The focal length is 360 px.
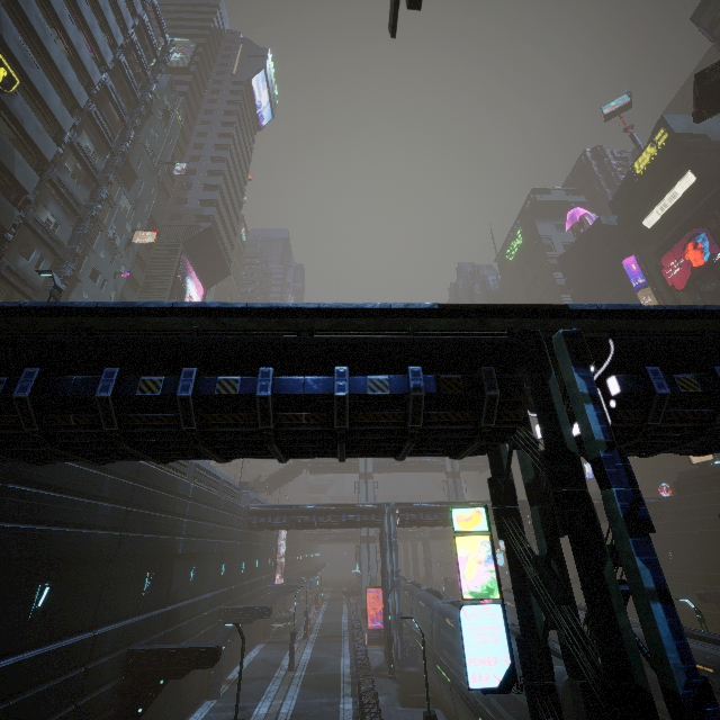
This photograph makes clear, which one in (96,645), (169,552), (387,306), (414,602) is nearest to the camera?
(387,306)

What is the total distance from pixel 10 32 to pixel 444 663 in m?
43.7

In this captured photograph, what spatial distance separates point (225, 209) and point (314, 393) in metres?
54.3

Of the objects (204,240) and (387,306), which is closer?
(387,306)

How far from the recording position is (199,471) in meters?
23.0

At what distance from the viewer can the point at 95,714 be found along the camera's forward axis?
41.5 feet

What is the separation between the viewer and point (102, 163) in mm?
31906

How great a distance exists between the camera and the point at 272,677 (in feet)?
88.2

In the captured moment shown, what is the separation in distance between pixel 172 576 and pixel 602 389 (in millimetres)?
21600

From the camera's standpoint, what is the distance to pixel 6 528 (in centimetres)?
934

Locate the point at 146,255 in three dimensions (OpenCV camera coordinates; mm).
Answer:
(-24835, -12123, 41938)

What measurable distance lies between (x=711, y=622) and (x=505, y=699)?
2714cm

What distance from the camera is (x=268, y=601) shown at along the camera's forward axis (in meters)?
40.3

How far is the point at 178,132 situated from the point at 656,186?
63365 mm

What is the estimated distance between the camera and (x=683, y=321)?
7.02 metres

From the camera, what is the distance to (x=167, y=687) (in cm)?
1780

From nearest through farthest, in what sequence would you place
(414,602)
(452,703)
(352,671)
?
(452,703) < (352,671) < (414,602)

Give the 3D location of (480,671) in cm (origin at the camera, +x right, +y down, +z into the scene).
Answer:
(229, 588, 681)

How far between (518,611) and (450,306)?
6232 millimetres

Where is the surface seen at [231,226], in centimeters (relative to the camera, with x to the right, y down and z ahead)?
(-1961, -2030, 5481)

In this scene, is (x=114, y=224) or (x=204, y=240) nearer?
(x=114, y=224)

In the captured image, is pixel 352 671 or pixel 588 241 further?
pixel 588 241

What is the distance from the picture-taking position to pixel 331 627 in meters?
44.2
